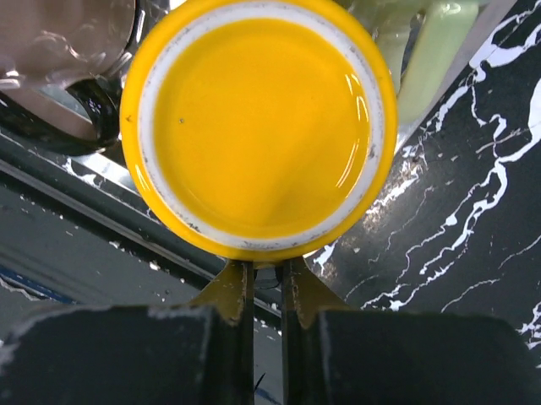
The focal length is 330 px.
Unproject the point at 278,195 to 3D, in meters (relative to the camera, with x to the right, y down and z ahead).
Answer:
(0.001, -0.003, 0.100)

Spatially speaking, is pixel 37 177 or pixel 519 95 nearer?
pixel 519 95

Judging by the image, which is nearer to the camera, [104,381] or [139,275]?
[104,381]

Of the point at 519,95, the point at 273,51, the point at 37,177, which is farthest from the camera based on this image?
the point at 37,177

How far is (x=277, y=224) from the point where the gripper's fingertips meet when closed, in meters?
0.049

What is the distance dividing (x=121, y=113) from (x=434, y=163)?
16.5 centimetres

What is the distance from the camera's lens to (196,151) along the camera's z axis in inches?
3.79

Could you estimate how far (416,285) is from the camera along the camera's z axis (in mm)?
219

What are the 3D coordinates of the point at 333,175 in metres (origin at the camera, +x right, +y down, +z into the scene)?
(0.018, -0.009, 0.099)

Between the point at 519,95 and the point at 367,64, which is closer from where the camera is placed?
the point at 367,64

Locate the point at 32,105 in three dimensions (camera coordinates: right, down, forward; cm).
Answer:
(-12.9, -5.4, 17.4)

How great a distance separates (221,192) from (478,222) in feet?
0.571

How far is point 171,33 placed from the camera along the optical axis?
8.4cm

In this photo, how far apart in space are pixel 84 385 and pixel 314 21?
0.090 meters

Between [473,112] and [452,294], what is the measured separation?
0.395 feet

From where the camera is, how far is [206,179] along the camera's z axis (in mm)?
99

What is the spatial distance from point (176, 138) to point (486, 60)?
0.536 feet

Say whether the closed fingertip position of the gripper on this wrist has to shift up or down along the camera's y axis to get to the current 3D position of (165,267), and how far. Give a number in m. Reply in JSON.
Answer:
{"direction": "down", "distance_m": 0.021}

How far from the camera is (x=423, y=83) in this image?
115 mm

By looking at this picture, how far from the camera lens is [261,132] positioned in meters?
0.096

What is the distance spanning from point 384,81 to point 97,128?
137 mm

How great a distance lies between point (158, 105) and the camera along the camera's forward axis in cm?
9.0

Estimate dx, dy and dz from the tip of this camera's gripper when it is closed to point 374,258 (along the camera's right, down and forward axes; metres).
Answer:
(0.066, 0.014, 0.063)

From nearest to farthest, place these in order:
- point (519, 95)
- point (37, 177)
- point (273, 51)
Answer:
point (273, 51)
point (519, 95)
point (37, 177)

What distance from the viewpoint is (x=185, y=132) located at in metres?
0.095

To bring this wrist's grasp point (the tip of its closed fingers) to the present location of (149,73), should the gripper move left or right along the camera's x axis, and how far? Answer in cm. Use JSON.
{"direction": "left", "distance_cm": 3.1}

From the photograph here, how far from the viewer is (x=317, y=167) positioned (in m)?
0.098
